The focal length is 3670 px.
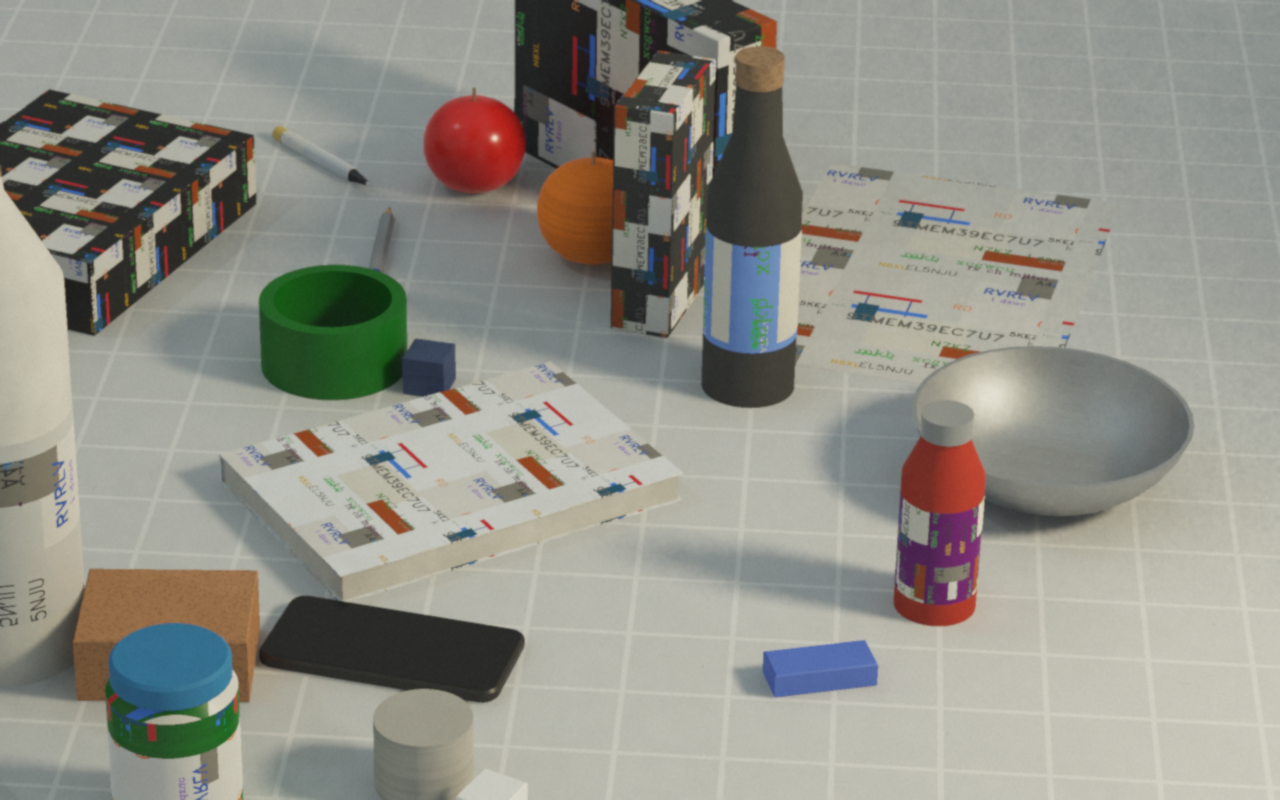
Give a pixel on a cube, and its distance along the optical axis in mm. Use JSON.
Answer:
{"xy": [428, 367], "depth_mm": 2327}

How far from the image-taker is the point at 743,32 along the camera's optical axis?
8.057ft

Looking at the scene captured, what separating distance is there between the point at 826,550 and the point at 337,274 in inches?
15.84

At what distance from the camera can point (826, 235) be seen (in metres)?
2.544

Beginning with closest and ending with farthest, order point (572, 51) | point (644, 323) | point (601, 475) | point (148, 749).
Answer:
point (148, 749) → point (601, 475) → point (644, 323) → point (572, 51)

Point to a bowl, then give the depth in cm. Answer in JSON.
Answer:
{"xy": [1064, 426], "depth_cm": 230.3}

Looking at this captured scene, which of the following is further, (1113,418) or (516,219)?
(516,219)

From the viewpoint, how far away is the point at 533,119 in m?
2.627

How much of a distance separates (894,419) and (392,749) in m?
0.514

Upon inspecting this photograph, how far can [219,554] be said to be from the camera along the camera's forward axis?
2.172 m

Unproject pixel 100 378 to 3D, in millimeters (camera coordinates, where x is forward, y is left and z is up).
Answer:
(2352, 345, 14)

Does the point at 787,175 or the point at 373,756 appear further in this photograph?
the point at 787,175

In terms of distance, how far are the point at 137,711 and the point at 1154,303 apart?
0.871 metres

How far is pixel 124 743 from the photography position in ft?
6.206

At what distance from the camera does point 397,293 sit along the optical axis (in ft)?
7.736

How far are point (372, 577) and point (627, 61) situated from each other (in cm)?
53.5

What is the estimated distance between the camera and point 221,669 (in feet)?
6.187

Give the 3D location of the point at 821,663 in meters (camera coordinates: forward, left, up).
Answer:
(2.057, -0.102, -0.148)

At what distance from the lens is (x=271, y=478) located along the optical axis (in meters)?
2.211
